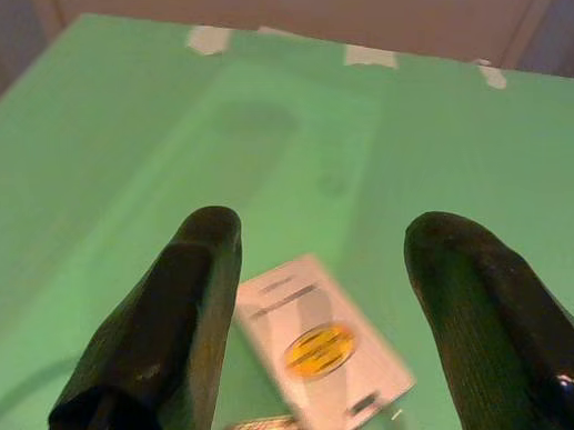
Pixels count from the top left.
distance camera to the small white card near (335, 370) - 20.3 cm
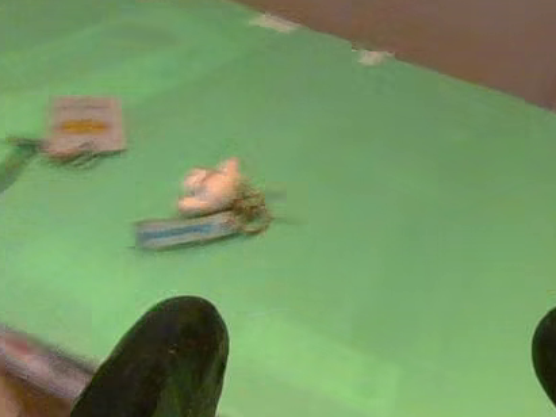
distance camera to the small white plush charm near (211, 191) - 36.9 cm
